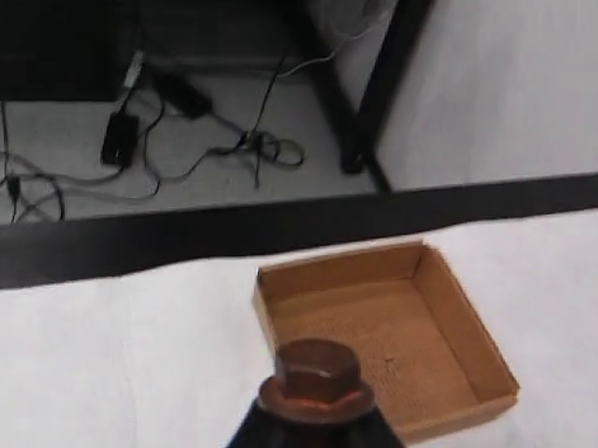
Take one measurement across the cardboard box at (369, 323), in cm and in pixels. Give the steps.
Real span ≈ 15.8 cm
Edges: (329, 255), (436, 435)
Span in pixels = √((436 − 329)² + (435 − 255)²) = 209 px
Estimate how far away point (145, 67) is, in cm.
185.1
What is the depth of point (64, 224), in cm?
53.4
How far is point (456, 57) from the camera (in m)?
1.35
